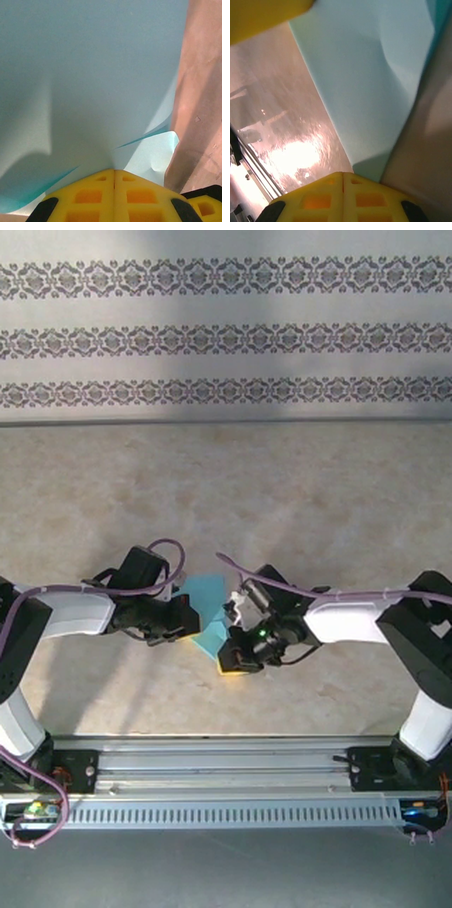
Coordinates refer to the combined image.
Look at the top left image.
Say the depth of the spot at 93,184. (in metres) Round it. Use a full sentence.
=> In this image, the depth of the spot at 93,184 is roughly 0.07 metres.
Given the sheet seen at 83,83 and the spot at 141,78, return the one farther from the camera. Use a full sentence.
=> Given the sheet seen at 83,83 and the spot at 141,78, the farther one from the lens is the spot at 141,78.
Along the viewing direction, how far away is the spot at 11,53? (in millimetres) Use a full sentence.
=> Measured from the camera, the spot at 11,53 is 49 millimetres away.
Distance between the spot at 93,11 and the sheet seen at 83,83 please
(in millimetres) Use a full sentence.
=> From the spot at 93,11 to the sheet seen at 83,83 it is 25 millimetres.
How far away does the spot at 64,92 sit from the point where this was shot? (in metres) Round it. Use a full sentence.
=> From the lens, the spot at 64,92 is about 0.06 metres away.
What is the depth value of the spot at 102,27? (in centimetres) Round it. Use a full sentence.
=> The distance from the camera to the spot at 102,27 is 7 centimetres.
